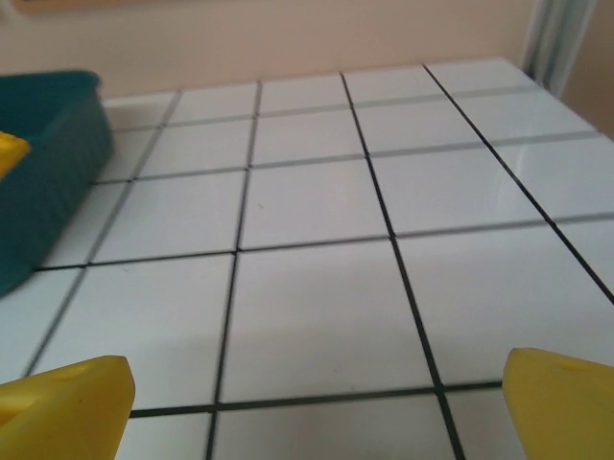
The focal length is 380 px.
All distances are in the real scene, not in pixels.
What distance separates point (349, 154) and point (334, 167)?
0.073ft

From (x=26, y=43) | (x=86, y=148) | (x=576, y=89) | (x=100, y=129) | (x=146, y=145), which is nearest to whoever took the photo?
(x=86, y=148)

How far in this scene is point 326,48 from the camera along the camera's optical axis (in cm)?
44.4

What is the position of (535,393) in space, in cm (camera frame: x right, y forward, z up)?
(4.9, 8.0, -3.4)

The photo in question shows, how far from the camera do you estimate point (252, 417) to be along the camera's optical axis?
164mm

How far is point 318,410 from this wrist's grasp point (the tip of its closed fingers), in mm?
82

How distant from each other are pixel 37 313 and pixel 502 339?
0.254 meters

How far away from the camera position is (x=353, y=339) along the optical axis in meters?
0.188

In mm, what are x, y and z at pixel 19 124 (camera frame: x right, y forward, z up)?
(-279, 364, 107)

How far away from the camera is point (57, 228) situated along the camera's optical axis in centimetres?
26.1

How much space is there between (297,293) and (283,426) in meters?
0.072

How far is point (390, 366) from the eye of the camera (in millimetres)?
176

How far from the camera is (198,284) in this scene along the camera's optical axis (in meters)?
0.225

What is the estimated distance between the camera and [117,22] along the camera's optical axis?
417mm

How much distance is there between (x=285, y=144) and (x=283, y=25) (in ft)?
0.577

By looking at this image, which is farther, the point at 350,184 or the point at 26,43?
the point at 26,43

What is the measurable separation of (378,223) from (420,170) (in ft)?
0.236

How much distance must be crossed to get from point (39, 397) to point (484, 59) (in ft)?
1.723

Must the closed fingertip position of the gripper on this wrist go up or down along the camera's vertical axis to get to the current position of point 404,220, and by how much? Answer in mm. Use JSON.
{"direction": "up", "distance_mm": 43}

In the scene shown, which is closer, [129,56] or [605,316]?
[605,316]

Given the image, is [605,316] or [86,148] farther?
[86,148]

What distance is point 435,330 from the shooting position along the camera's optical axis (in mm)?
188

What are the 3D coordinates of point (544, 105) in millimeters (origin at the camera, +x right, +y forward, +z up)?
(225, 356, 122)

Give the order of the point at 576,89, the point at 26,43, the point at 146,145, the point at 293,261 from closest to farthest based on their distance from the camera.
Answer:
the point at 293,261, the point at 146,145, the point at 576,89, the point at 26,43

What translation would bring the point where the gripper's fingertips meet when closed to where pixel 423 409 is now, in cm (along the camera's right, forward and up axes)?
(4.8, 6.7, -4.0)

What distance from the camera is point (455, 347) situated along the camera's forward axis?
180mm

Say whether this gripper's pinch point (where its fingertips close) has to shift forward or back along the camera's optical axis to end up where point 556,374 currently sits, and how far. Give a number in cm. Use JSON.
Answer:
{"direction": "back", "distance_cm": 1.9}
